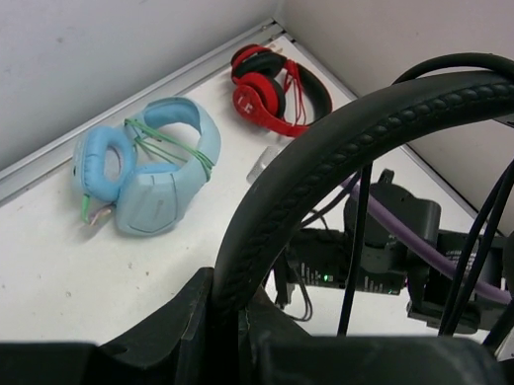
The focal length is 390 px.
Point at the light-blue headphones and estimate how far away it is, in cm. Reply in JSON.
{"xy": [151, 194], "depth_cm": 50.2}
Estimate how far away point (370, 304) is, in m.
0.63
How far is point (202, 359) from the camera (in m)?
0.10
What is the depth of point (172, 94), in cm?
70.3
